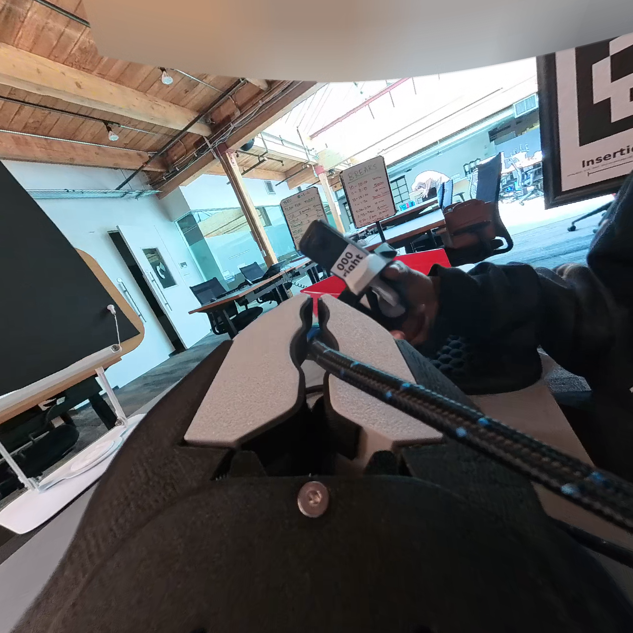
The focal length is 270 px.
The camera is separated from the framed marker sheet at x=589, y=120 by 438 millimetres.
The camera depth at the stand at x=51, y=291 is 458 millimetres.
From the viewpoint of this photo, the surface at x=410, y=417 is 69 millimetres away.
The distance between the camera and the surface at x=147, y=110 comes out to 3423 millimetres.
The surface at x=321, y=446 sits 273 millimetres from the camera.
